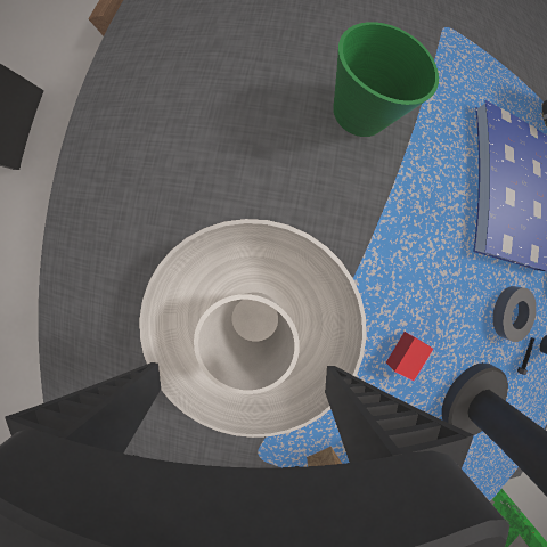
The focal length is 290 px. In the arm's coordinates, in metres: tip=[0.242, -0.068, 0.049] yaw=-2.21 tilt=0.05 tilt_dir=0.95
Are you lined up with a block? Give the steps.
Block: pixel (409, 356)
Going straight down, the gripper lands at: (257, 322)
Offset right in the image: about 0.138 m
Offset up in the image: about -0.030 m
Image right, in the arm's axes = (cos(yaw), sin(yaw)) = (cos(-2.21), sin(-2.21)) = (-0.597, -0.803)
Image up, in the arm's axes = (-sin(yaw), cos(yaw)) = (0.803, -0.597)
Move = offset right * image right + offset up * image up = 0.138 * (-0.597, -0.803) + (-0.030) * (0.803, -0.597) = (-0.106, -0.093) m
Target = tip + move = (0.242, -0.068) + (-0.106, -0.093) = (0.136, -0.161) m
Distance to move = sqrt((-0.106)^2 + (-0.093)^2) = 0.141 m
Lined up (within 0.02 m)? 0.141 >= 0.02, so no
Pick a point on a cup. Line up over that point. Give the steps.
Cup: pixel (246, 343)
Going straight down, the gripper lands at: (257, 322)
Offset right in the image: about -0.009 m
Offset up in the image: about -0.018 m
Image right, in the arm's axes = (cos(yaw), sin(yaw)) = (cos(-2.21), sin(-2.21)) = (-0.597, -0.803)
Image up, in the arm's axes = (-sin(yaw), cos(yaw)) = (0.803, -0.597)
Move = offset right * image right + offset up * image up = -0.009 * (-0.597, -0.803) + (-0.018) * (0.803, -0.597) = (-0.009, 0.018) m
Target = tip + move = (0.242, -0.068) + (-0.009, 0.018) = (0.233, -0.050) m
Distance to move = sqrt((-0.009)^2 + 0.018^2) = 0.02012 m
Lined up to begin with (within 0.02 m)? 0.02012 >= 0.02, so no
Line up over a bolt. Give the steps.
Bolt: pixel (527, 358)
Going straight down, the gripper lands at: (257, 322)
Offset right in the image: about 0.330 m
Offset up in the image: about -0.058 m
Image right, in the arm's axes = (cos(yaw), sin(yaw)) = (cos(-2.21), sin(-2.21)) = (-0.597, -0.803)
Image up, in the arm's axes = (-sin(yaw), cos(yaw)) = (0.803, -0.597)
Move = offset right * image right + offset up * image up = 0.330 * (-0.597, -0.803) + (-0.058) * (0.803, -0.597) = (-0.244, -0.230) m
Target = tip + move = (0.242, -0.068) + (-0.244, -0.230) = (-0.002, -0.298) m
Distance to move = sqrt((-0.244)^2 + (-0.230)^2) = 0.335 m
Lined up to begin with (within 0.02 m)? 0.335 >= 0.02, so no
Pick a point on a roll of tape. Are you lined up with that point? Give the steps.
Roll of tape: pixel (506, 309)
Going straight down, the gripper lands at: (257, 322)
Offset right in the image: about 0.261 m
Offset up in the image: about 0.009 m
Image right, in the arm's axes = (cos(yaw), sin(yaw)) = (cos(-2.21), sin(-2.21)) = (-0.597, -0.803)
Image up, in the arm's axes = (-sin(yaw), cos(yaw)) = (0.803, -0.597)
Move = offset right * image right + offset up * image up = 0.261 * (-0.597, -0.803) + 0.009 * (0.803, -0.597) = (-0.149, -0.215) m
Target = tip + move = (0.242, -0.068) + (-0.149, -0.215) = (0.093, -0.283) m
Distance to move = sqrt((-0.149)^2 + (-0.215)^2) = 0.262 m
Lined up (within 0.02 m)? 0.262 >= 0.02, so no
